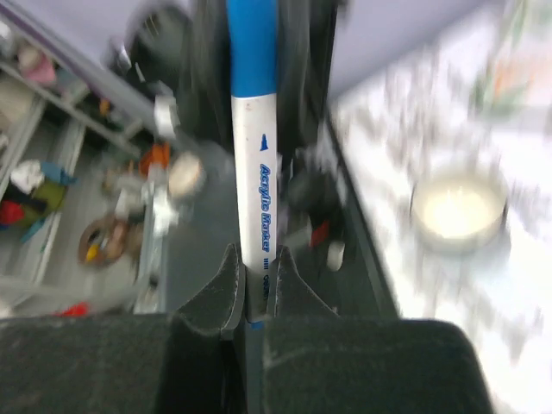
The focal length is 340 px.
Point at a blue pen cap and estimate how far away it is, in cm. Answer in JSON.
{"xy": [252, 17], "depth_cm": 8.1}
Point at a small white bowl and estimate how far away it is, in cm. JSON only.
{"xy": [459, 204], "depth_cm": 48.0}
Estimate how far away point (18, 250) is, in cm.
188.1
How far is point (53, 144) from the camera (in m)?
2.516
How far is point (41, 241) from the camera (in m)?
1.792
